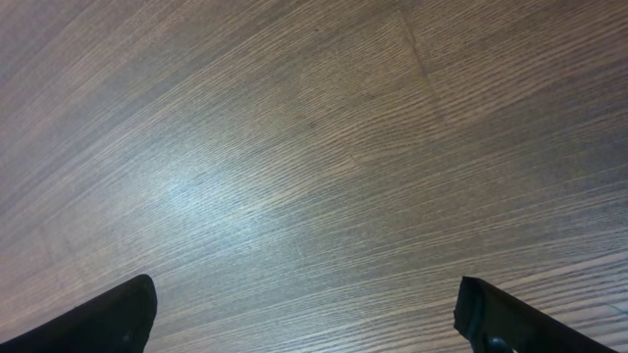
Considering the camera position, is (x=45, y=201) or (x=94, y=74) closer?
(x=94, y=74)

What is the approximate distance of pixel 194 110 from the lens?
0.311m

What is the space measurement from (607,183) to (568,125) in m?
0.046

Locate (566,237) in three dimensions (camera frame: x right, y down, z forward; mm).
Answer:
(178, 43, 219)

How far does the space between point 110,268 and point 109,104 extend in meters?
0.186

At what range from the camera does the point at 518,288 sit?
231 millimetres

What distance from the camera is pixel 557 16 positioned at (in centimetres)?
21.2

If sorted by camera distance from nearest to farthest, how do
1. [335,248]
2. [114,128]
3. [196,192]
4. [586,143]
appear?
[586,143] → [335,248] → [196,192] → [114,128]

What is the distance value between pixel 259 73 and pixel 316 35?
0.060 metres

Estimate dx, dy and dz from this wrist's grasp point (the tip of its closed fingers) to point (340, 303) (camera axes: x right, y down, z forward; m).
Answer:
(0.026, 0.076, 0.182)

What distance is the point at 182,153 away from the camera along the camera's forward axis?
320mm

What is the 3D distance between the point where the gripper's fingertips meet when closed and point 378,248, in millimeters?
178

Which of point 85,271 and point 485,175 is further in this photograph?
point 85,271

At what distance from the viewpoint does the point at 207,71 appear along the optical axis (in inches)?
11.92

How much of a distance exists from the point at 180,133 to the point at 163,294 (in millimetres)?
174

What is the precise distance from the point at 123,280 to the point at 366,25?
0.368 meters

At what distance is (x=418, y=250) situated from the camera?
25.2cm

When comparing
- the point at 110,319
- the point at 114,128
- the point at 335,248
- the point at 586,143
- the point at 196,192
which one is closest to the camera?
the point at 110,319

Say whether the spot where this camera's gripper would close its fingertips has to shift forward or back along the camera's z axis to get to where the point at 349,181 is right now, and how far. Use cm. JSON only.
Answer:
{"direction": "forward", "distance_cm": 17.1}

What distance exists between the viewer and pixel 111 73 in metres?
0.342

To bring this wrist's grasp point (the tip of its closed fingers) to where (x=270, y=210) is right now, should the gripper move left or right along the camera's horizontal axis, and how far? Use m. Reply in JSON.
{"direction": "left", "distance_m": 0.037}

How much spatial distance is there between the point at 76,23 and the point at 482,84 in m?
0.421

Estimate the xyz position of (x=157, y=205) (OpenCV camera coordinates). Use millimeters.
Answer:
(-162, 31, 335)

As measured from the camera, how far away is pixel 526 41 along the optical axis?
8.60 inches

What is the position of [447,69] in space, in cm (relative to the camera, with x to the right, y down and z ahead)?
(10.2, -7.9, 23.6)

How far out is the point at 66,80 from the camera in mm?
366

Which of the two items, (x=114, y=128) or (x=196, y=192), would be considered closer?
(x=196, y=192)
